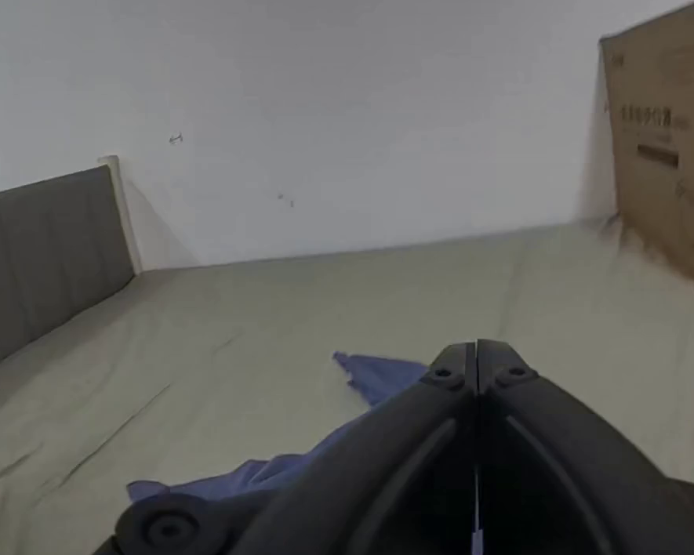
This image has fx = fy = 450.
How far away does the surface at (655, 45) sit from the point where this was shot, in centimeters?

Looks like 62.4 centimeters.

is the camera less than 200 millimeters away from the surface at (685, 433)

No.

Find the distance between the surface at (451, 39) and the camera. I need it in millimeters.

The depth is 1015 millimeters.

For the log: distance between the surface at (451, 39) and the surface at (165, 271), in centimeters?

Roughly 111.9 centimeters.

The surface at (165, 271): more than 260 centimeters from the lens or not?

No.

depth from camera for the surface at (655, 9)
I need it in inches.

About 32.6 inches.

